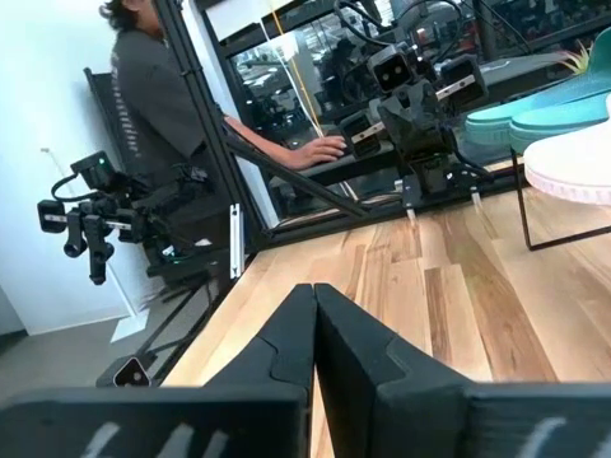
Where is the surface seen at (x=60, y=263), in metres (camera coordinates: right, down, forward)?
(-1.801, 0.257, 2.896)

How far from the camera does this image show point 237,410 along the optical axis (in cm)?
3.5

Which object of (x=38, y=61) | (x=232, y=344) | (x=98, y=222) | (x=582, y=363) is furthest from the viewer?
(x=38, y=61)

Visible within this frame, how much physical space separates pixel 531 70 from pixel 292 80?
2.63m

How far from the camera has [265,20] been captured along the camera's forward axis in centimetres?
327.3

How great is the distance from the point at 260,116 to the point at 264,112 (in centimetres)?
4.7

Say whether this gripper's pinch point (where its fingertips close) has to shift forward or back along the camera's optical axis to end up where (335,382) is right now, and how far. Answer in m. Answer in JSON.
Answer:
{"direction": "back", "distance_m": 0.028}

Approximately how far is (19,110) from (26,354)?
1869 mm

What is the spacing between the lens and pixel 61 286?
298.5 centimetres

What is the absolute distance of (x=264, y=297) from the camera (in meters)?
0.65

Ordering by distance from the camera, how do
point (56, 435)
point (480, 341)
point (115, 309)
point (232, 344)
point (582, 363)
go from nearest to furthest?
point (56, 435) → point (582, 363) → point (480, 341) → point (232, 344) → point (115, 309)

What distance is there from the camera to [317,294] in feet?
0.32

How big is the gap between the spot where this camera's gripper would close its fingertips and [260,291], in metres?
0.57

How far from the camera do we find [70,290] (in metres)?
2.98

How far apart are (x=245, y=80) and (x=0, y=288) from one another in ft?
8.48

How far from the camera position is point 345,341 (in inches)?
2.95

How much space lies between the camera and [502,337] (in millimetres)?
400

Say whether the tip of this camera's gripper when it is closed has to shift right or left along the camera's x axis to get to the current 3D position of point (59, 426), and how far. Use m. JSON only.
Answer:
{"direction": "left", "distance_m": 0.024}

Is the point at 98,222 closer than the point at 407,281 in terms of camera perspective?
No

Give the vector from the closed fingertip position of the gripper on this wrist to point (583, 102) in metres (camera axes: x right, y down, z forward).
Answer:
(0.231, -0.126, 0.255)

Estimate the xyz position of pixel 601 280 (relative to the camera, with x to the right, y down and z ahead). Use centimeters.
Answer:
(29.4, 5.2, 43.4)

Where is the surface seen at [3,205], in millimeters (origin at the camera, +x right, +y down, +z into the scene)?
(-2097, -164, 2698)

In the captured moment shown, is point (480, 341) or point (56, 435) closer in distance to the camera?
point (56, 435)

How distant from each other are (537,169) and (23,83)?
2.87 m

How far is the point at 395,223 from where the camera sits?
76.1cm

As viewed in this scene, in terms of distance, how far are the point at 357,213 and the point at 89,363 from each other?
97.03 inches

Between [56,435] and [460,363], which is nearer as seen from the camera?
[56,435]
